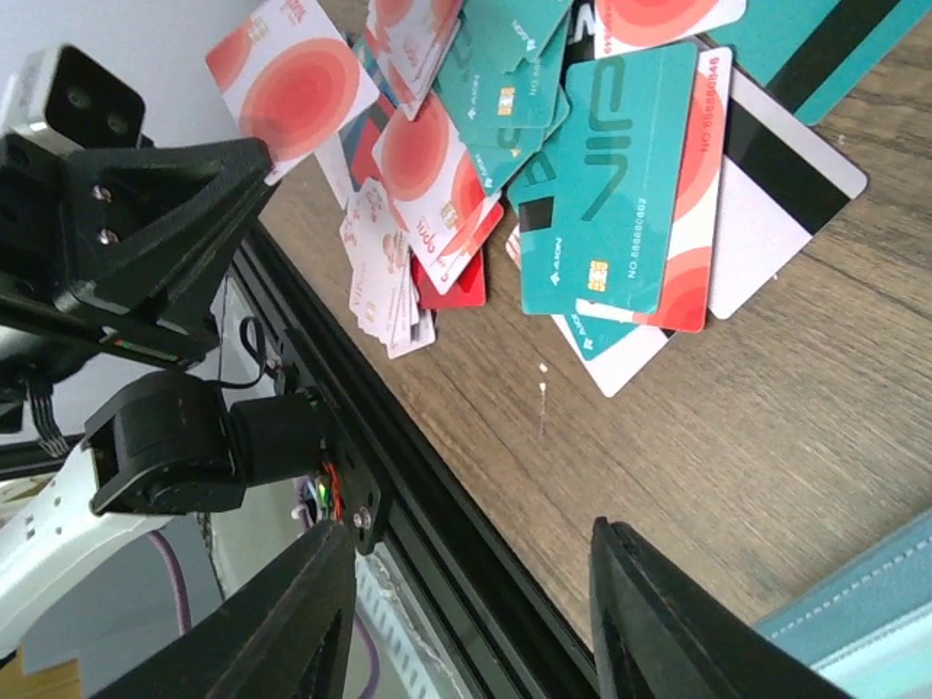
**When the gripper slides sideways to push the sleeved teal card located at (593, 195), which side of the gripper leads, left or right, from the camera's view?**
right

**Sliding the white-and-red card located at (293, 83) straight sideways out of the frame, which way is the longer trip, right or left?**
right

**Sweeping a vertical line from the image's left edge toward its right, would it reach the sleeved teal card located at (593, 195) before the white-and-red card located at (293, 83)?**
no

